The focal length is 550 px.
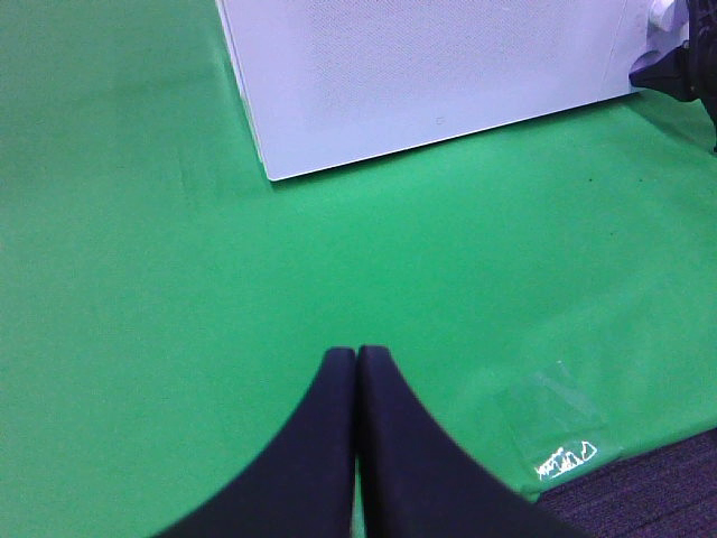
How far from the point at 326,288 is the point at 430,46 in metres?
0.218

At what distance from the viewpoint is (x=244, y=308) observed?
1.433 feet

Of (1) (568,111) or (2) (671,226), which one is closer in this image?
(2) (671,226)

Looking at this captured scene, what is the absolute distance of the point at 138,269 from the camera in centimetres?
47.3

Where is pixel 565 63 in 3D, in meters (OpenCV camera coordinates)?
(0.192, -0.167, 0.513)

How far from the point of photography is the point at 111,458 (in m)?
0.365

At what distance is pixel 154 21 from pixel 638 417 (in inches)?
29.36

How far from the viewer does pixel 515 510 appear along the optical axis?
6.3 centimetres

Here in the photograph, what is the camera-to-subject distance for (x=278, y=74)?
17.27 inches

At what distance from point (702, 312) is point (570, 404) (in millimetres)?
130

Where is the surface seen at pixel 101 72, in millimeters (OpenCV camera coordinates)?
(-316, -214, 693)

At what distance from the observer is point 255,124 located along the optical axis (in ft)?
1.534

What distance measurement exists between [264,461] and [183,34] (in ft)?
2.506

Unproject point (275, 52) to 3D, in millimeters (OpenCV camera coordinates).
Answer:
(-62, -147, 425)

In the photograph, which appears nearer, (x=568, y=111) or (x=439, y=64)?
(x=439, y=64)

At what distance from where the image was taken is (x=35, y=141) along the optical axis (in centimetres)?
60.5

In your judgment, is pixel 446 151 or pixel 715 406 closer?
pixel 715 406

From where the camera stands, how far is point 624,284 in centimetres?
42.6

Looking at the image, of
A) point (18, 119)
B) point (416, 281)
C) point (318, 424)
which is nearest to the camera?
point (318, 424)

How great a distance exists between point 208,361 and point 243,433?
6.5 centimetres

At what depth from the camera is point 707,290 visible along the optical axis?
1.367 feet

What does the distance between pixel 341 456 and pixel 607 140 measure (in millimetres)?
535

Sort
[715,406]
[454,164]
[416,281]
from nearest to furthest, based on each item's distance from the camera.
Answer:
[715,406]
[416,281]
[454,164]
